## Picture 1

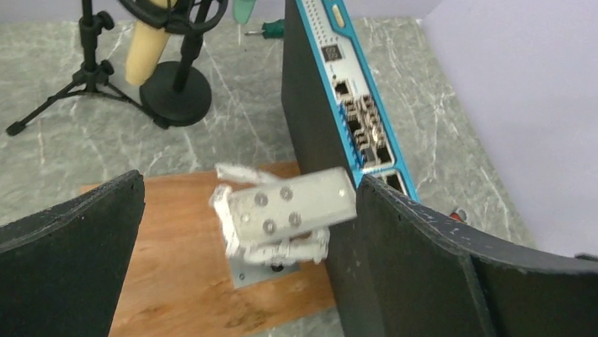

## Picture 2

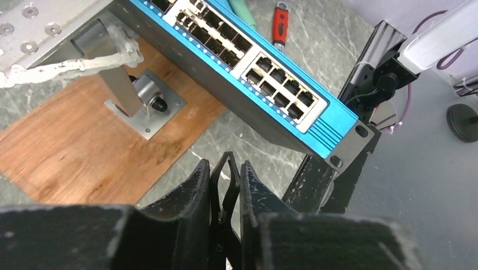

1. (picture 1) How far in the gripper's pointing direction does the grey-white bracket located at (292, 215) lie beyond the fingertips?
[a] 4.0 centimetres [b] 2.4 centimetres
[a] 4.0 centimetres
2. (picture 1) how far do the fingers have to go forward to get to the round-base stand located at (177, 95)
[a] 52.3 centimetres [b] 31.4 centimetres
[b] 31.4 centimetres
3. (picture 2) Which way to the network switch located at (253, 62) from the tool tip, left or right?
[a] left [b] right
[b] right
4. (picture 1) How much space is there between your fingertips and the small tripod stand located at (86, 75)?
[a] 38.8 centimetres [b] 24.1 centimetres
[a] 38.8 centimetres
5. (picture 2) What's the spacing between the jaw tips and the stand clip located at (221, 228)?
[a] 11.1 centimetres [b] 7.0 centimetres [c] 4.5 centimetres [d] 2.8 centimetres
[c] 4.5 centimetres
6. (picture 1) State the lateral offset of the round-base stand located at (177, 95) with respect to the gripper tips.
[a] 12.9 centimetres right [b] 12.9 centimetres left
[b] 12.9 centimetres left
